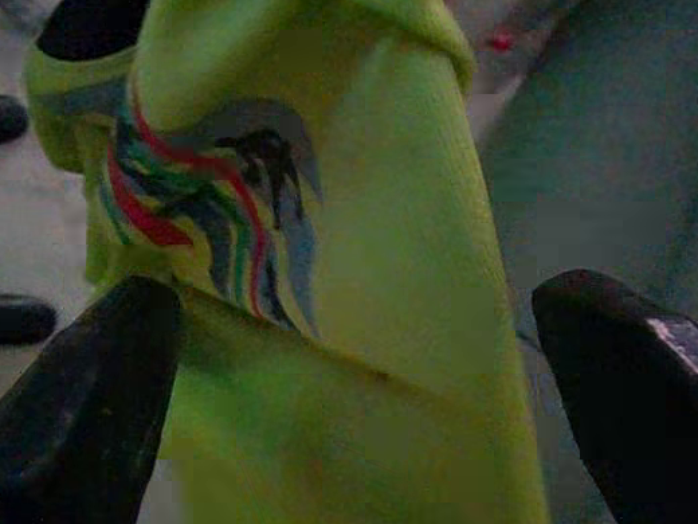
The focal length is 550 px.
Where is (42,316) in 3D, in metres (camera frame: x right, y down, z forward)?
(-0.405, 0.072, 0.688)

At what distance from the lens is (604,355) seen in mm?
82

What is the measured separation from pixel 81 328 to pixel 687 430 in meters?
0.081

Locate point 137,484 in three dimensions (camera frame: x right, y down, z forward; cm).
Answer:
(-3.0, 3.1, 7.4)

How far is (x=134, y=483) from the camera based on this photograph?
7.3cm

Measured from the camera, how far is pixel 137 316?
3.14 inches

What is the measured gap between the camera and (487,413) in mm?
93

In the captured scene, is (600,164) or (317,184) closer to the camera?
(317,184)

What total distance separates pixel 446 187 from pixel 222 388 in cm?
7.7

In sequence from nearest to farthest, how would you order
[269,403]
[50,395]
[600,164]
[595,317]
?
[50,395], [595,317], [269,403], [600,164]

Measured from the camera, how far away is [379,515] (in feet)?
0.360

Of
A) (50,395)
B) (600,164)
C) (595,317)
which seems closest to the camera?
(50,395)

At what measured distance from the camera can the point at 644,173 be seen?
1.838 ft

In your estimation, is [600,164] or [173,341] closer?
[173,341]

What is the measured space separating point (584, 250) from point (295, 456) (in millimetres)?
471

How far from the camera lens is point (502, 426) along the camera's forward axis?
93 millimetres

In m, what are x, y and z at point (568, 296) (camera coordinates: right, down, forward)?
(0.036, 0.006, 0.090)

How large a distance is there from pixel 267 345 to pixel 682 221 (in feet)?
1.875

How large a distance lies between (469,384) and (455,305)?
15 millimetres

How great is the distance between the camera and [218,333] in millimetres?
132

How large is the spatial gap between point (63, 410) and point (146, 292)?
0.030m

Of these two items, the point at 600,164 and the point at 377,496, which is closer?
the point at 377,496

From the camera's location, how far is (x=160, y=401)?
8.3 centimetres
